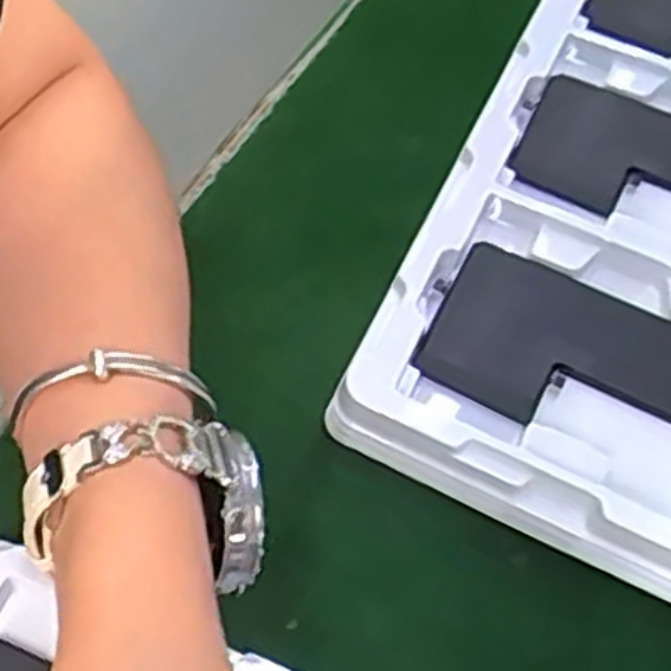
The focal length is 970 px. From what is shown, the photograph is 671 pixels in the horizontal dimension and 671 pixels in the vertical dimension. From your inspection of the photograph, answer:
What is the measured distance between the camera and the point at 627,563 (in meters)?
0.320

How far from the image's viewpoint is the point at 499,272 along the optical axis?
0.363m

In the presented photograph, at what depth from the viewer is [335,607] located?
31.1 centimetres

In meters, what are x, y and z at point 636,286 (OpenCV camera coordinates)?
(0.107, -0.018, 0.365)

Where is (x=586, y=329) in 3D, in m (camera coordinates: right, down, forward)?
(0.086, -0.002, 0.351)

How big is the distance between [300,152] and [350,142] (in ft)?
0.072

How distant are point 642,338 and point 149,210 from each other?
0.176 m

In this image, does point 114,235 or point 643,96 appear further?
point 643,96

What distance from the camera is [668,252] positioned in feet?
1.227

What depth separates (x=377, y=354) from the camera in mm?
325

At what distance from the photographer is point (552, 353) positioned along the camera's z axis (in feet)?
1.122

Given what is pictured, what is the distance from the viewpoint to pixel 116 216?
0.310m

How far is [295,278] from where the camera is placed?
386mm

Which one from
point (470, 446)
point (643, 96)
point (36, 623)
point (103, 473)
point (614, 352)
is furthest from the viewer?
point (643, 96)

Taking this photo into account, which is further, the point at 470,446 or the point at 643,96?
the point at 643,96

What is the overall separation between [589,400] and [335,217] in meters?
0.126

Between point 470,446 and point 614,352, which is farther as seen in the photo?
point 614,352

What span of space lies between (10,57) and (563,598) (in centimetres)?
25.5

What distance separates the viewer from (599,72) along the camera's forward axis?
0.425m

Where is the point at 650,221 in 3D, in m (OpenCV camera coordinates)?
(0.118, -0.043, 0.384)

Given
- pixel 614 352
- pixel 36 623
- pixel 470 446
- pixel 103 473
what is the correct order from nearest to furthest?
pixel 103 473 → pixel 36 623 → pixel 470 446 → pixel 614 352

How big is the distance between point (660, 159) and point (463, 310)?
0.384 feet

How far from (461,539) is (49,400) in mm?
148
